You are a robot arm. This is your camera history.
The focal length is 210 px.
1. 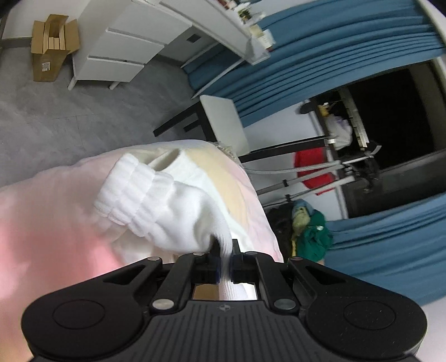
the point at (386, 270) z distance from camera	144 cm.
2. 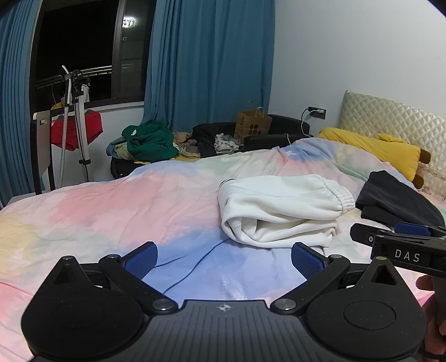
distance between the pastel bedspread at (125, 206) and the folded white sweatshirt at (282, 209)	43 cm.
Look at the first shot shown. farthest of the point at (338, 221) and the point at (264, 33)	The point at (338, 221).
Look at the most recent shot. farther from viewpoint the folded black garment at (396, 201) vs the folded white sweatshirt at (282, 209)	The folded black garment.
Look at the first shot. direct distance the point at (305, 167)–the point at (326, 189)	18 cm.
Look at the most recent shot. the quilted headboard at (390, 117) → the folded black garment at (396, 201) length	98 cm.
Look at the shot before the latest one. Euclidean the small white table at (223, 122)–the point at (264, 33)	94 cm.
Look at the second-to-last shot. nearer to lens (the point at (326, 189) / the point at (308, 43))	The point at (326, 189).
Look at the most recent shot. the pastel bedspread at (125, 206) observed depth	56 cm.
